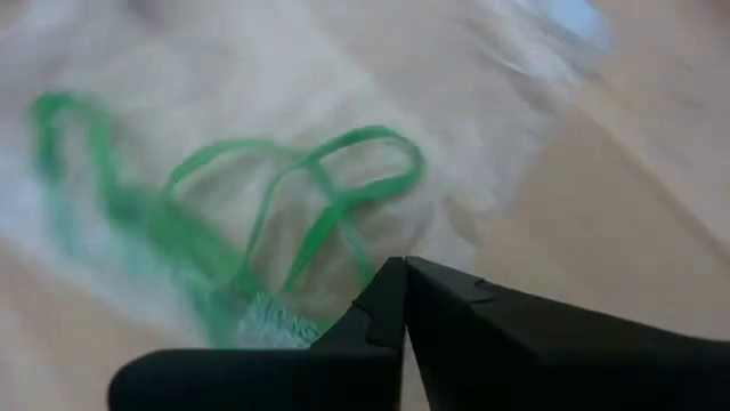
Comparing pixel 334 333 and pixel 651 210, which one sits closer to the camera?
pixel 334 333

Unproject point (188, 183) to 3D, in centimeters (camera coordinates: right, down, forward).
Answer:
(-5.7, -0.8, 11.7)

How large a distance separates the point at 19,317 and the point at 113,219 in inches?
1.55

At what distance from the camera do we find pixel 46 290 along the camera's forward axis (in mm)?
113

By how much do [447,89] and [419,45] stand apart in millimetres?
18

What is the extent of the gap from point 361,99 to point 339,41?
2.2 cm

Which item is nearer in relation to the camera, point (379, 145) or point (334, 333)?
point (334, 333)

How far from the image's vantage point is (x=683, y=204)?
0.116m

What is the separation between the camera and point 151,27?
125mm

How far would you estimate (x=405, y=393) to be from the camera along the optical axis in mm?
108

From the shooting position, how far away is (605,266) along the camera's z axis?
0.114m

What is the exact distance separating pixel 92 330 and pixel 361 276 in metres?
0.083

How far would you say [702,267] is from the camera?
4.48 inches

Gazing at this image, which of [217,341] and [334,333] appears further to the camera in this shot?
[217,341]

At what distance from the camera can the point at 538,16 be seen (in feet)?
0.410

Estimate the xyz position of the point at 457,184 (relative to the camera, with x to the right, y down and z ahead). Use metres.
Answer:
(0.029, -0.007, 0.117)

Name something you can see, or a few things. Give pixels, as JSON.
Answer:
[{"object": "clear plastic bag", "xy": [478, 137]}, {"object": "strand", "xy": [365, 271]}]

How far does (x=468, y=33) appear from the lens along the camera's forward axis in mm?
124
